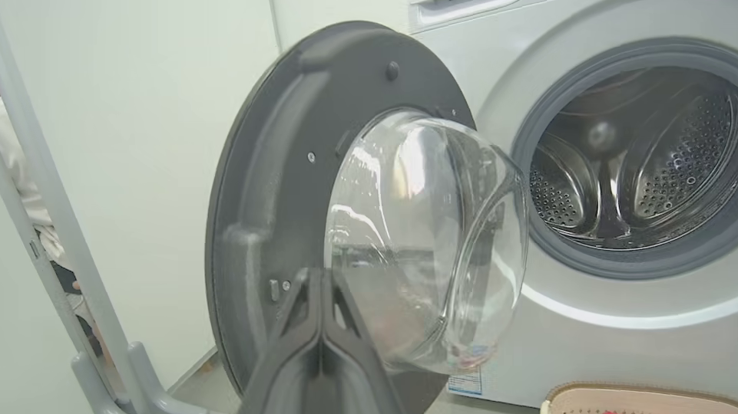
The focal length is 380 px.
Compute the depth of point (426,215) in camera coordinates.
33.6 centimeters.
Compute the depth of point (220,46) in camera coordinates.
109.8 centimeters.
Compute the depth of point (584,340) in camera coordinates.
63.5 centimeters.
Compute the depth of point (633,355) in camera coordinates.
61.4 centimeters.
